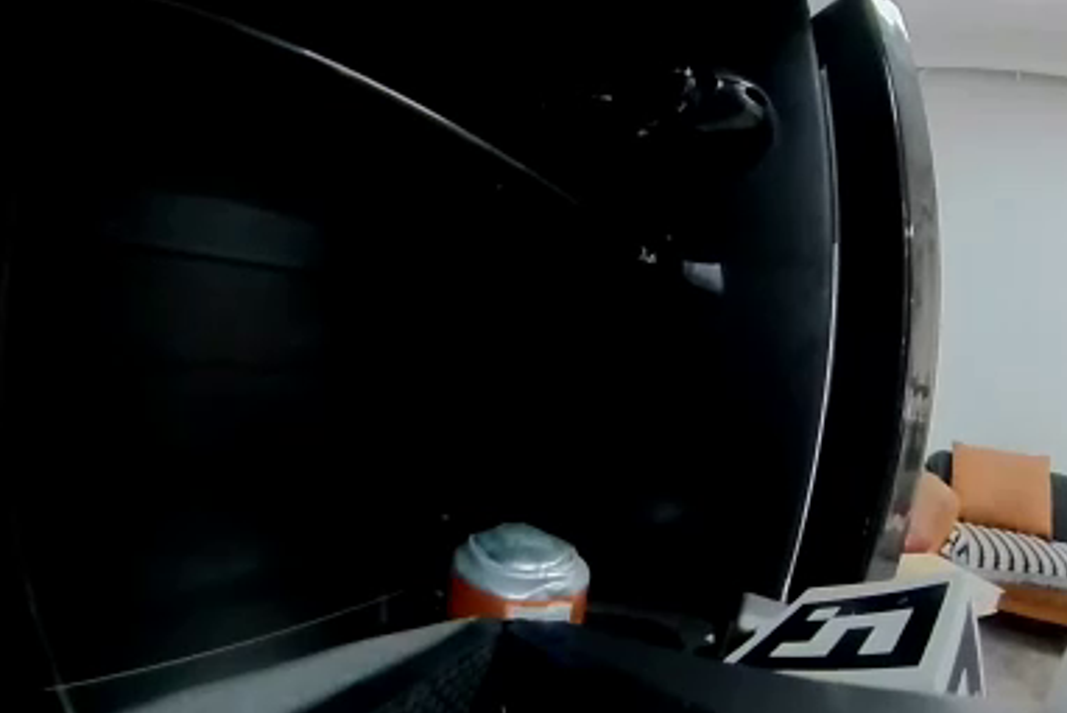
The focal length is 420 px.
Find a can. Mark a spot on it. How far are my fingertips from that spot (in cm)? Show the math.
Where the fingertips would meet: at (530, 613), depth ≈ 11.0 cm
Can: at (518, 574), depth ≈ 18.0 cm
Forward = object depth - fingertip depth = 18.0 - 11.0 = 7.0 cm
Right of the fingertips ≈ -0.1 cm
Down from the fingertips ≈ 1.5 cm
Total distance = sqrt(forward^2 + right^2 + down^2) = sqrt(7.0^2 + (-0.1)^2 + 1.5^2) = 7.2 cm
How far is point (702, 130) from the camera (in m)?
0.165
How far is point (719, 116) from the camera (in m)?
0.159
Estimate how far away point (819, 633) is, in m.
0.092
